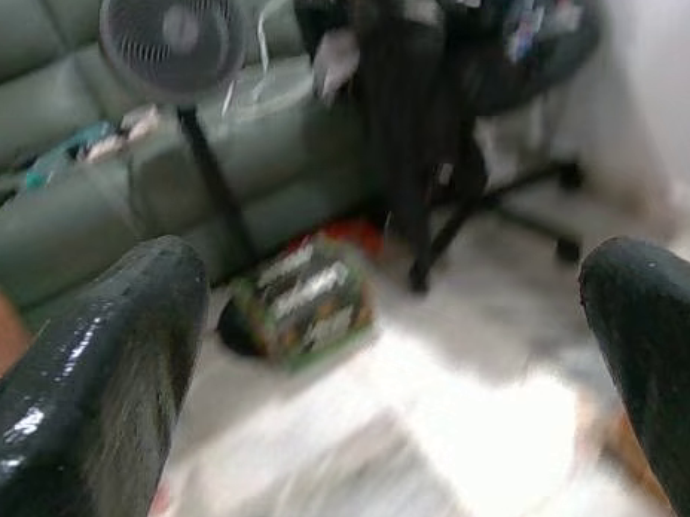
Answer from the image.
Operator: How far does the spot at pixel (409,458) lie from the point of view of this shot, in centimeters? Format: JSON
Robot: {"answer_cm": 101.5}
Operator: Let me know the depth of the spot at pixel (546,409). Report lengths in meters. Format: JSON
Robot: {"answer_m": 1.024}
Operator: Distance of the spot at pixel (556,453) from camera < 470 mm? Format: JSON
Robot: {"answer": false}
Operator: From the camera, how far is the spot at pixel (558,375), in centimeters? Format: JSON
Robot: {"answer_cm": 107.4}
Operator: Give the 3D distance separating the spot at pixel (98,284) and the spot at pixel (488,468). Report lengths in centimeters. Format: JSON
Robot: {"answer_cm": 97.5}
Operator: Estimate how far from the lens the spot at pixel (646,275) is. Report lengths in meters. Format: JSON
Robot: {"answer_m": 0.082}
